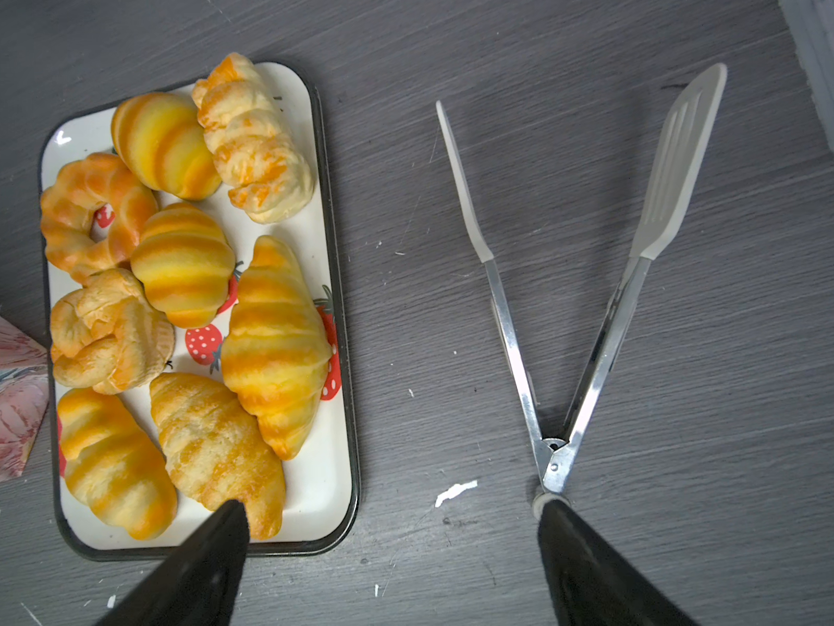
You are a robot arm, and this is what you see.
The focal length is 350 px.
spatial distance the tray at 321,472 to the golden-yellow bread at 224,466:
6.8 cm
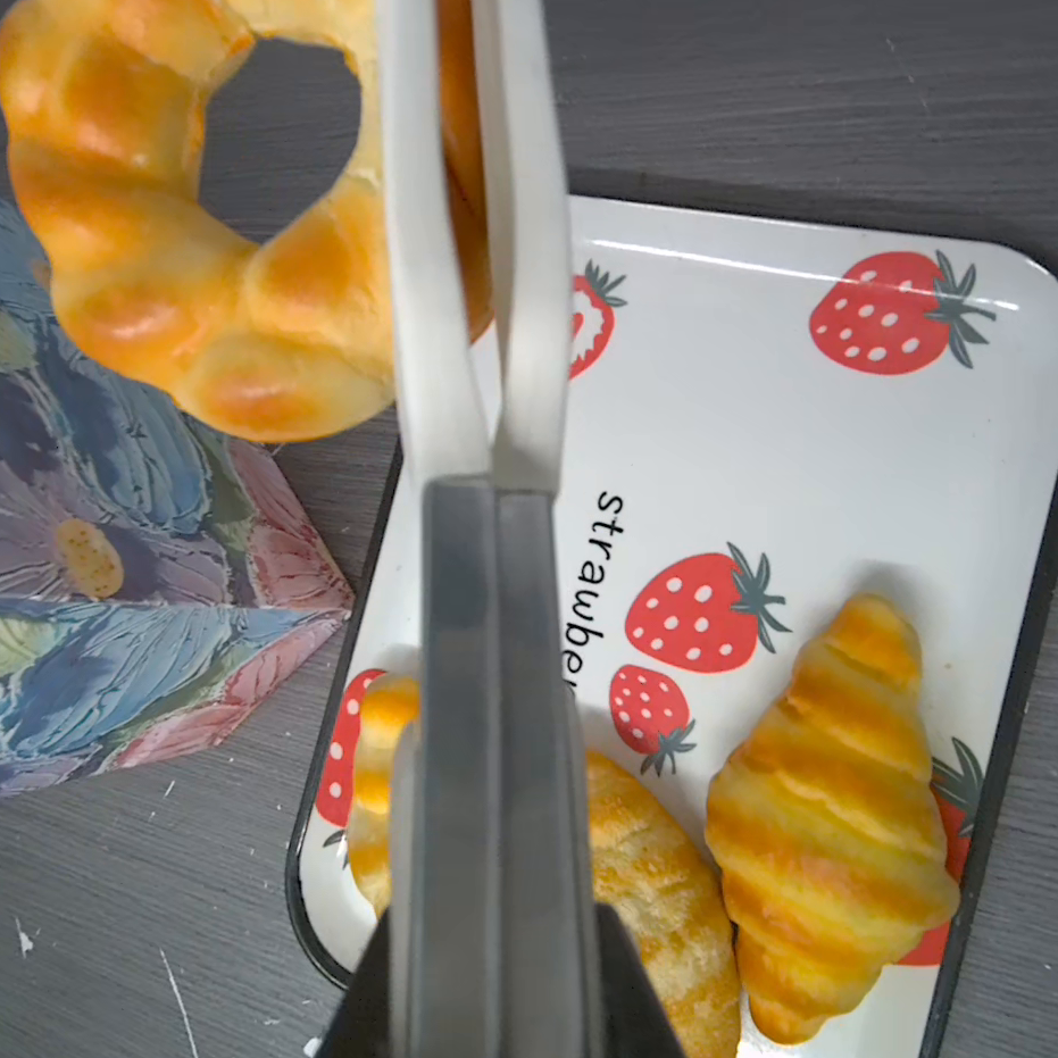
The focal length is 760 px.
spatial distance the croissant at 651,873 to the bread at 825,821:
6.5 cm
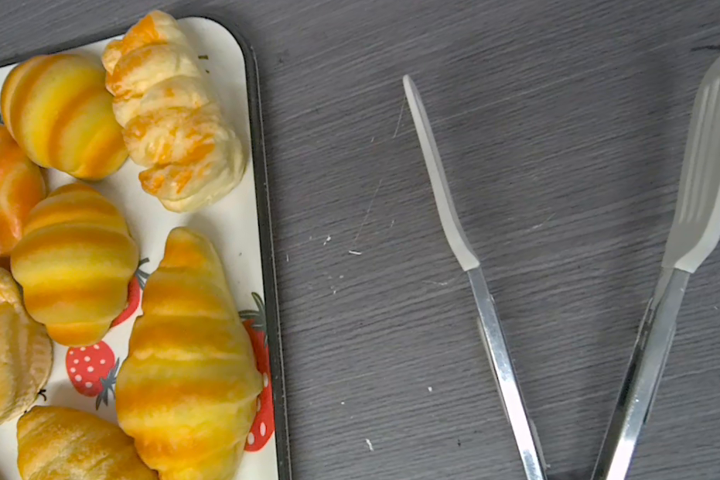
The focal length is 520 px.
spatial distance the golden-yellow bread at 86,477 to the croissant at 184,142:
17.2 cm
